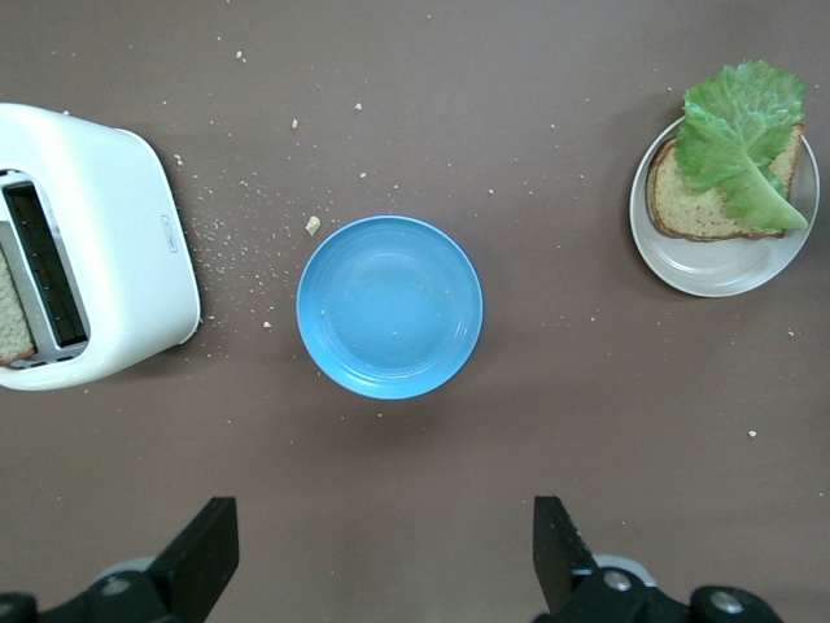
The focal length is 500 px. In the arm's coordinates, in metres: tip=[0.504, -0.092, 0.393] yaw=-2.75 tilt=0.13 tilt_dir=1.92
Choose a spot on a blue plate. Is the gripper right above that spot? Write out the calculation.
Blue plate: at (391, 310)
Where the gripper would land: (411, 297)
Gap right in the picture ≈ -0.023 m
Gap up in the picture ≈ -0.014 m
Picture right, in the arm's axes = (cos(yaw), sin(yaw)) = (cos(-2.75), sin(-2.75)) = (-0.924, -0.382)
Picture up, in the arm's axes = (-sin(yaw), cos(yaw)) = (0.382, -0.924)
Move = gap right × picture right + gap up × picture up = -0.023 × (-0.924, -0.382) + (-0.014) × (0.382, -0.924) = (0.016, 0.022) m
New position = tip + move = (0.504, -0.092) + (0.016, 0.022) = (0.520, -0.070) m
Length of the move = √(0.016² + 0.022²) = 0.027 m
Lined up (within 0.02 m)? 0.027 ≥ 0.02, so no
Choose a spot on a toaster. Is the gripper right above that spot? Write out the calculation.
Toaster: at (94, 247)
Where the gripper would land: (411, 297)
Gap right in the picture ≈ -0.246 m
Gap up in the picture ≈ 0.072 m
Picture right, in the arm's axes = (cos(yaw), sin(yaw)) = (cos(-2.75), sin(-2.75)) = (-0.924, -0.382)
Picture up, in the arm's axes = (-sin(yaw), cos(yaw)) = (0.382, -0.924)
Move = gap right × picture right + gap up × picture up = -0.246 × (-0.924, -0.382) + 0.072 × (0.382, -0.924) = (0.255, 0.027) m
New position = tip + move = (0.504, -0.092) + (0.255, 0.027) = (0.759, -0.065) m
Length of the move = √(0.255² + 0.027²) = 0.256 m
Lined up (within 0.02 m)? 0.256 ≥ 0.02, so no
